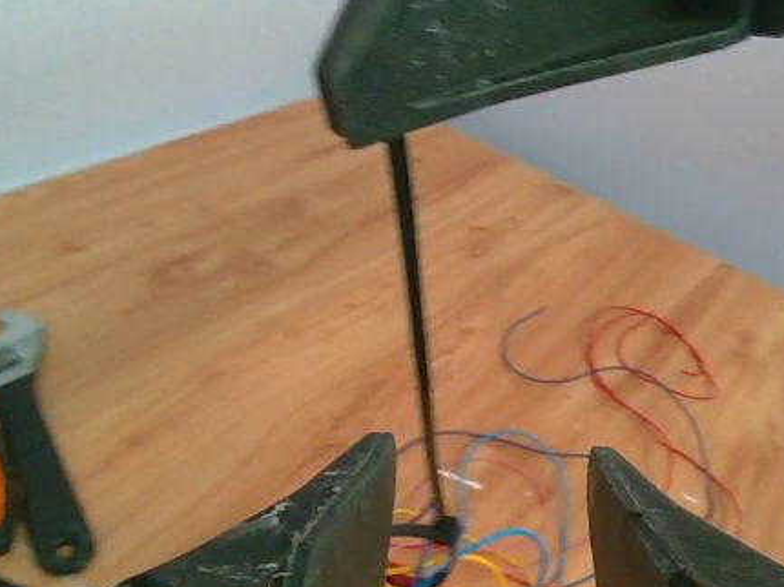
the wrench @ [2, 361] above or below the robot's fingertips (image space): Above
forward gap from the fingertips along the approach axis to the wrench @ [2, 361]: 169mm
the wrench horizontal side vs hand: Left
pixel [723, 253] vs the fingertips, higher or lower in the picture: Higher
